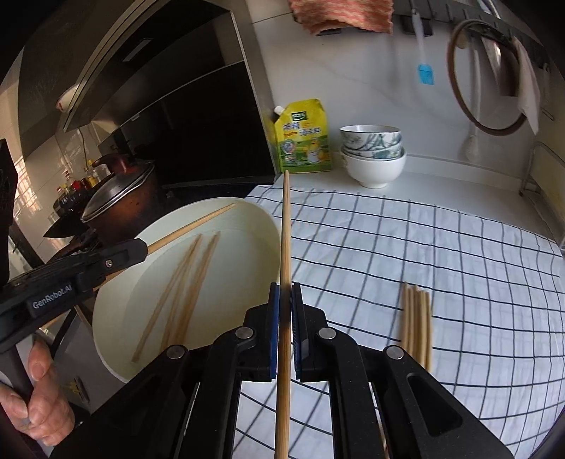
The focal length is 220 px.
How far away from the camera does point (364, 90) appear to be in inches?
13.79

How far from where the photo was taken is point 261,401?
0.175 metres

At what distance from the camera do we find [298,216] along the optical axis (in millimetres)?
373

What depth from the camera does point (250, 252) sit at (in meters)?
0.300

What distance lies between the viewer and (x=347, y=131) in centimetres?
32.7

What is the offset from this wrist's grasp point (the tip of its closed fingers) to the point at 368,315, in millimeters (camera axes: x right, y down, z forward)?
(94, 48, 93)

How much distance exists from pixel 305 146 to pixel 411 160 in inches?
9.81

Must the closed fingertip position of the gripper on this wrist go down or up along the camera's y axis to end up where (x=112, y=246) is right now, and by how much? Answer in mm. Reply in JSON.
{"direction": "up", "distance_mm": 32}

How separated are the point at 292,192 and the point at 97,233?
0.390m

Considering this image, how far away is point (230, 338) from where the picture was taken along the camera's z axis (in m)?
0.074

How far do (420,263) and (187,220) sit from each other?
36.7 cm

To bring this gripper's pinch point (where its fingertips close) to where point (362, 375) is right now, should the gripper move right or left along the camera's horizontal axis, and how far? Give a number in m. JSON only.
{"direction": "right", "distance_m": 0.023}

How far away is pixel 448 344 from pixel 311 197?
325 mm

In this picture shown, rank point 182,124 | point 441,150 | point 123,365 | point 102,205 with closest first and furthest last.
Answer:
1. point 123,365
2. point 102,205
3. point 441,150
4. point 182,124

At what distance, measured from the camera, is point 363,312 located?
226 millimetres

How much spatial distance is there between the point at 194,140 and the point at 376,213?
0.477 meters

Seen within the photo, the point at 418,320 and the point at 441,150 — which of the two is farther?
the point at 441,150

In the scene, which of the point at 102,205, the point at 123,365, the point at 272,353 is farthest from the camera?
the point at 102,205

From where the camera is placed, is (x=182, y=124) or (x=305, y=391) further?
(x=182, y=124)

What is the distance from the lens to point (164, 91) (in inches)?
16.09

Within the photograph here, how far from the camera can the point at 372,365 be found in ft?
0.215

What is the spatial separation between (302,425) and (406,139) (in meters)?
0.529

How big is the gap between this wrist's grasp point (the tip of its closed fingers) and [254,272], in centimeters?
15.0

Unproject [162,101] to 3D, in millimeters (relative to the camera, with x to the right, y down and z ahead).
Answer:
(-328, -378, 430)

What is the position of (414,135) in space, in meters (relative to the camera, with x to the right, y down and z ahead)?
(0.286, -0.232, 0.371)

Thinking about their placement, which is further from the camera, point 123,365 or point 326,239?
point 326,239

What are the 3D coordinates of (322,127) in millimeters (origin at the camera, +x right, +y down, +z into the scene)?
(87, -253, 433)
